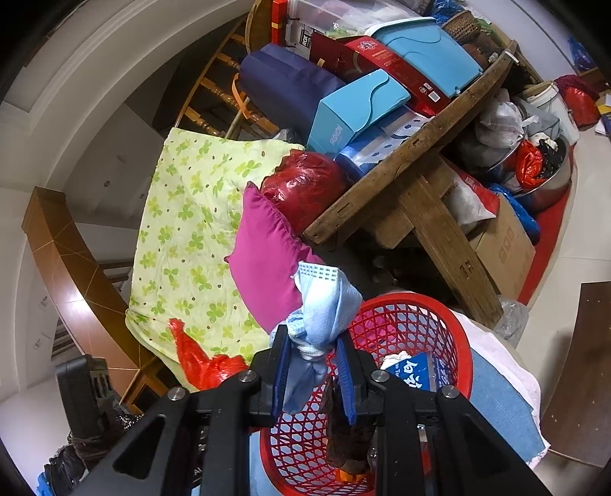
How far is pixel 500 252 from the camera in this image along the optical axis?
22.30 inches

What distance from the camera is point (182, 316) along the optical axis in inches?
46.79

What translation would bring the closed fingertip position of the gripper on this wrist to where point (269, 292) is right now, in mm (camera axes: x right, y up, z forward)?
(-79, -8, 322)

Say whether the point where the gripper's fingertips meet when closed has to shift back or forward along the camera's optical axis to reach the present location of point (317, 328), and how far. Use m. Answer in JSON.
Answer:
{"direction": "back", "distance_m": 0.022}

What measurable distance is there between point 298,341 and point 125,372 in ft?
5.077

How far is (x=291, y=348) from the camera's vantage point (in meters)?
0.116

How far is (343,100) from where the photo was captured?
41.4 cm

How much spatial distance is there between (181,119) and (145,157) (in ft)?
6.052

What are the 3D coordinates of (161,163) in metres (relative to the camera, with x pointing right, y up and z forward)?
(-0.962, 0.686, 1.191)

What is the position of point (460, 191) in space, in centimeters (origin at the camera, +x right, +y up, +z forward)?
(41.8, 21.6, 52.7)

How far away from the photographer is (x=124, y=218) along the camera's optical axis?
2.688m

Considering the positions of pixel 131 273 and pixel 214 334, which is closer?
pixel 214 334

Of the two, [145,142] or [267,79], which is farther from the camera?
[145,142]

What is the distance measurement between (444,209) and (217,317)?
45.73 inches

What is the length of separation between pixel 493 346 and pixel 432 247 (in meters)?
0.281

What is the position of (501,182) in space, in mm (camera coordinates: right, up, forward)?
(889, 401, 755)

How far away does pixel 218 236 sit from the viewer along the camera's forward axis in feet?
3.238

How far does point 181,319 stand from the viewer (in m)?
1.184

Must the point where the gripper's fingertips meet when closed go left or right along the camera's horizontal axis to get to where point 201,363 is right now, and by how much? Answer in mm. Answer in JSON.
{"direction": "left", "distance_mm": 104}

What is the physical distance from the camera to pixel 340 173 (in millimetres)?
498

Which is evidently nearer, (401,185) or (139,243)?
(401,185)

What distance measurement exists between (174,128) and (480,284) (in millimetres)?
1800

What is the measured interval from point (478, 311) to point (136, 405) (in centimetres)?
184.3

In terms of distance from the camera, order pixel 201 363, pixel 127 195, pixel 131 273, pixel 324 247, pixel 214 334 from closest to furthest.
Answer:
pixel 201 363, pixel 324 247, pixel 214 334, pixel 127 195, pixel 131 273

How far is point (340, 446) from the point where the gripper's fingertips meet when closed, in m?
0.123

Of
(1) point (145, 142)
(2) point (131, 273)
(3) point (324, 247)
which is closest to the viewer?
(3) point (324, 247)

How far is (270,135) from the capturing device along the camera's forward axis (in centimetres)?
128.5
